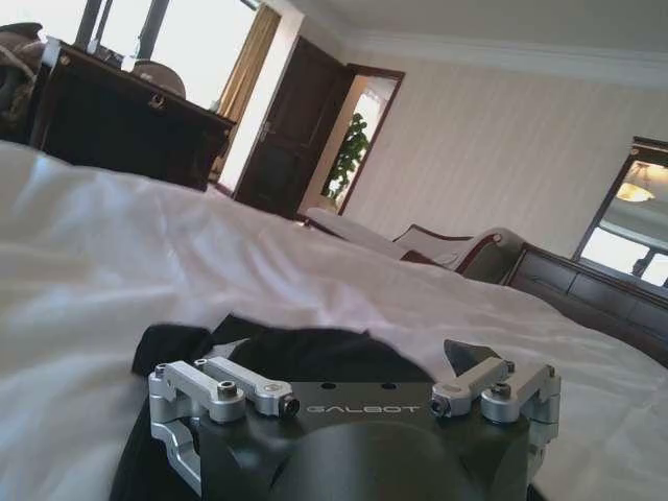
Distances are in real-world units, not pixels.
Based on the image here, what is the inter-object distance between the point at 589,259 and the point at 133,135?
325.4 centimetres

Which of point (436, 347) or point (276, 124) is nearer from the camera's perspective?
point (436, 347)

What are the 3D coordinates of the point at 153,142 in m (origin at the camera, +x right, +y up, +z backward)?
(-1.123, 0.716, -2.599)

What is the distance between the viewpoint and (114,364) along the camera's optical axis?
209 millimetres

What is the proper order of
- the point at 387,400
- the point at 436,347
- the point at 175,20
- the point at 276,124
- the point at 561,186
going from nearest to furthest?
the point at 387,400
the point at 436,347
the point at 561,186
the point at 175,20
the point at 276,124

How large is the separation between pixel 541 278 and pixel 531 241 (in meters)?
0.619

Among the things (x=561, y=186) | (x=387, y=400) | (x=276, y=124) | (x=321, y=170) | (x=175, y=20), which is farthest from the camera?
(x=321, y=170)

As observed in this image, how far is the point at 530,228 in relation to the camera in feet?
10.981

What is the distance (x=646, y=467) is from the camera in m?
0.335

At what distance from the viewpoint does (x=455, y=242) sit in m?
3.606

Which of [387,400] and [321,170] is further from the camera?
[321,170]

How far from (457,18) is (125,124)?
2971 mm

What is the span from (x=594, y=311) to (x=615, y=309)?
11.2 centimetres

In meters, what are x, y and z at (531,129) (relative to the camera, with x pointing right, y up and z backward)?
(1.719, 1.060, -3.458)

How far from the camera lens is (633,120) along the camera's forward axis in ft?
9.823

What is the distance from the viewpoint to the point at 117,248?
12.65 inches

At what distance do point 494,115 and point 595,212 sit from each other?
124.6 centimetres

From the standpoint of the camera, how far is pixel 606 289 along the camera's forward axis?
8.355 feet

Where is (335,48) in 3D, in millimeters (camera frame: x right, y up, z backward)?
(68, 2403, -4746)

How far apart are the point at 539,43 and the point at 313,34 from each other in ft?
7.605

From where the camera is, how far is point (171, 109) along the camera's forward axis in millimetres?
2546

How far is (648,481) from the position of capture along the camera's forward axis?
30.6 centimetres

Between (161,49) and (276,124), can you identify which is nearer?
(161,49)
